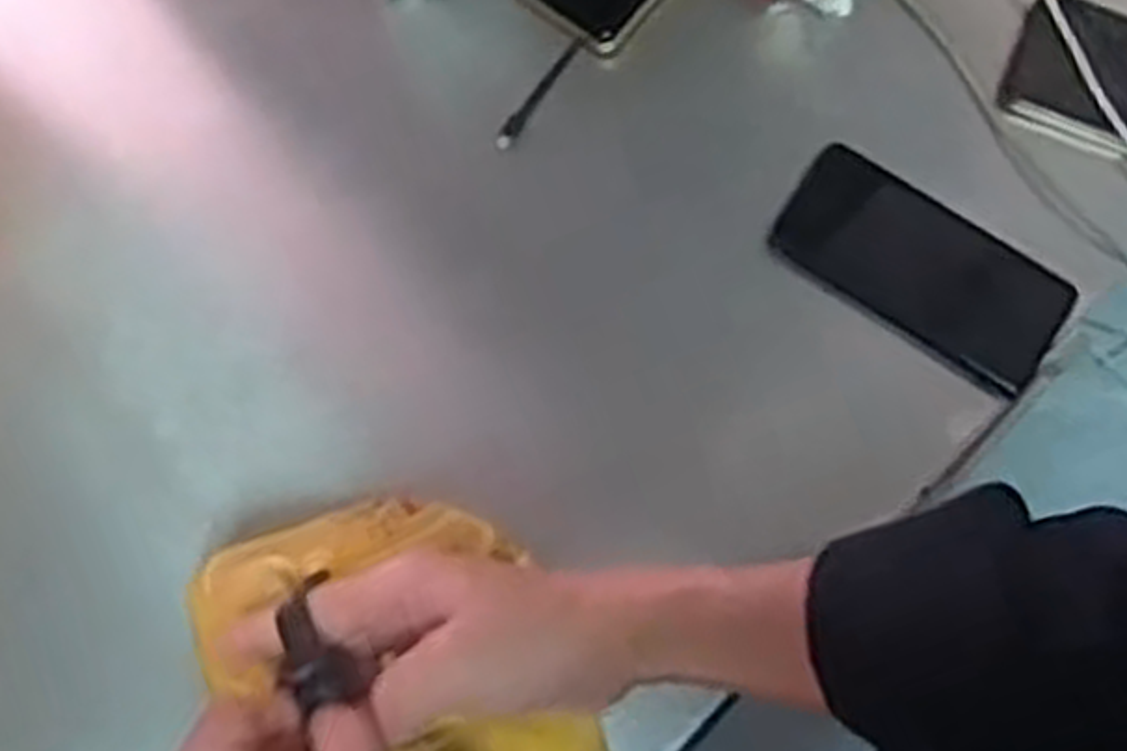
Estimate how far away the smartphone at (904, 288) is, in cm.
79.4
